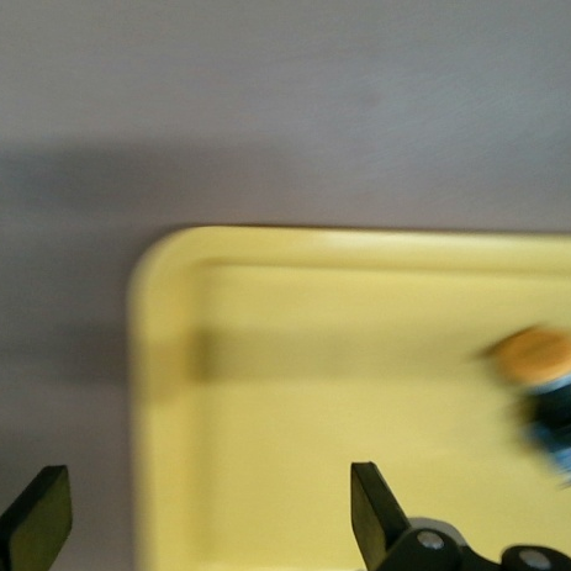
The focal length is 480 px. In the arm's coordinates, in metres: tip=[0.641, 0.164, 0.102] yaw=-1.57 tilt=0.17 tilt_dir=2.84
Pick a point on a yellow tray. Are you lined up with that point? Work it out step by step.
Yellow tray: at (297, 354)
Where the gripper would land: (229, 355)
Gap right in the picture: about 0.037 m
Gap up in the picture: about 0.000 m
Picture right, in the arm's axes = (cos(yaw), sin(yaw)) = (cos(-1.57), sin(-1.57)) = (0.001, -1.000)
Picture up, in the arm's axes = (-sin(yaw), cos(yaw)) = (1.000, 0.001)
Move = gap right * picture right + gap up * picture up = 0.037 * (0.001, -1.000) + 0.000 * (1.000, 0.001) = (0.000, -0.037) m
New position = tip + move = (0.641, 0.164) + (0.000, -0.037) = (0.641, 0.127) m
Length of the move = sqrt(0.000^2 + (-0.037)^2) = 0.037 m
Lined up (within 0.02 m)? 0.037 >= 0.02, so no
